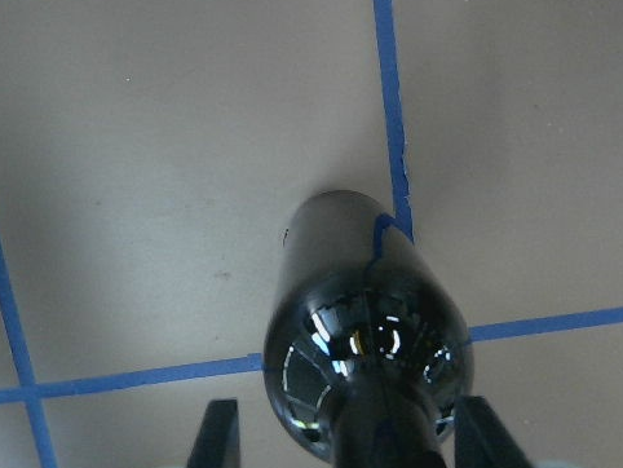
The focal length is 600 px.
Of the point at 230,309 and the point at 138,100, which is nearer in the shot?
the point at 138,100

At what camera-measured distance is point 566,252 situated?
35.4 centimetres

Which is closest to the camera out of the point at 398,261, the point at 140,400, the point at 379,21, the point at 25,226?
the point at 398,261

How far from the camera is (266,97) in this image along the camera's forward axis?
32.9 centimetres

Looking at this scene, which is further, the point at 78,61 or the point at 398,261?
the point at 78,61

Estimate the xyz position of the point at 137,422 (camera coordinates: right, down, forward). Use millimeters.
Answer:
(-110, 119, 382)

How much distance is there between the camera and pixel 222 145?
336 mm

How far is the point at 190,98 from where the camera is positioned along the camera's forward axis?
0.328m

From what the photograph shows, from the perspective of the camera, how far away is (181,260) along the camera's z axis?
354mm

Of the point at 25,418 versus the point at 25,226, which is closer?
the point at 25,226

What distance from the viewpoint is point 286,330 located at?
7.77 inches

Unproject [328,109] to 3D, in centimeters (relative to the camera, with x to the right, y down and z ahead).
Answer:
(1.0, -7.0, 33.1)

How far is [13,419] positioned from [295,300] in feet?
0.894

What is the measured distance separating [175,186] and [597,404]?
0.962 feet

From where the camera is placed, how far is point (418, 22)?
0.319 m

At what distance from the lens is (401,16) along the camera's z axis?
0.318m

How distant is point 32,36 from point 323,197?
182 mm

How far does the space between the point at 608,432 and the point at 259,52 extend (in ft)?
1.048

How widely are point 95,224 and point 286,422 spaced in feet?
0.665

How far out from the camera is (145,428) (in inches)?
15.09

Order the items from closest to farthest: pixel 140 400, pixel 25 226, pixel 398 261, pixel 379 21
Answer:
1. pixel 398 261
2. pixel 379 21
3. pixel 25 226
4. pixel 140 400

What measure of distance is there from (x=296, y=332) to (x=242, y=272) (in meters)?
0.165

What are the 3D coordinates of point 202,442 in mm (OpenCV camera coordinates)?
(-23, 45, 130)
